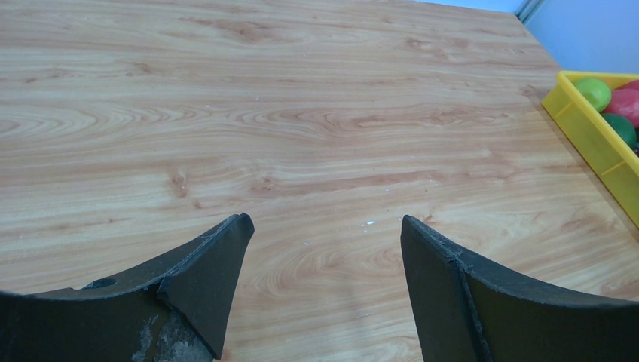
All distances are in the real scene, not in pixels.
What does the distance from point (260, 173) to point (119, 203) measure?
14.0 centimetres

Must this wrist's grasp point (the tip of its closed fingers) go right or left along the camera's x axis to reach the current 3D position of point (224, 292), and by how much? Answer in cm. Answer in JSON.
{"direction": "left", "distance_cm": 3.6}

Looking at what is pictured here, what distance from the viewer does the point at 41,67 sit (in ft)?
1.21

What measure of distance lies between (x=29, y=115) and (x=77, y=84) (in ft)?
0.20

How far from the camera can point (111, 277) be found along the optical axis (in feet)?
0.26

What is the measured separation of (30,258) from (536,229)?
1.801 ft

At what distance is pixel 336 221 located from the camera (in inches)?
14.14

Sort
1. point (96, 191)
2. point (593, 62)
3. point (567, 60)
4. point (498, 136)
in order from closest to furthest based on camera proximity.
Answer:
1. point (96, 191)
2. point (498, 136)
3. point (593, 62)
4. point (567, 60)

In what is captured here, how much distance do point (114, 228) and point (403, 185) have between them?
317 mm

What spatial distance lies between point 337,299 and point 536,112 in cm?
51.7

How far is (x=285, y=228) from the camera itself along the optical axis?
339 millimetres

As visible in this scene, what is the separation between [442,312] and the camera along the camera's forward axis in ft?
0.32

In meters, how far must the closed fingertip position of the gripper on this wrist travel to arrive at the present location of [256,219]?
0.20

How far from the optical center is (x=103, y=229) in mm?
293

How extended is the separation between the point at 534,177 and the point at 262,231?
411 millimetres

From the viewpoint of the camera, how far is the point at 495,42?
692mm

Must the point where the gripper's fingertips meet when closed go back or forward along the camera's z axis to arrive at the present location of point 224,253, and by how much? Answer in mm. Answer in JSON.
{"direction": "back", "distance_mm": 32}

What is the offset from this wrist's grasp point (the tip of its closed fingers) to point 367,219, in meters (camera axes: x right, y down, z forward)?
(0.049, 0.022, 0.221)

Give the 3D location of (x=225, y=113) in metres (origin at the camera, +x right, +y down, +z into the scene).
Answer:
(-0.123, -0.087, 0.402)

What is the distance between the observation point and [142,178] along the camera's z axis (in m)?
0.33

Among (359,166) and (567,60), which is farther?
(567,60)

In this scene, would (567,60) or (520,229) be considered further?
(567,60)

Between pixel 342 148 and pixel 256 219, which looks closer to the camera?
pixel 256 219

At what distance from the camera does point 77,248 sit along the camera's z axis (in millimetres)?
280

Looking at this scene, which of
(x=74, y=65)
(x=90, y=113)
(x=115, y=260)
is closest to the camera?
(x=115, y=260)

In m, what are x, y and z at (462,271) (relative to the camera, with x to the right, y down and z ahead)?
(0.036, 0.023, 0.086)

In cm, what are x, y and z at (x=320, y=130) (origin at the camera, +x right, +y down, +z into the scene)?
(-0.6, -6.9, 42.6)
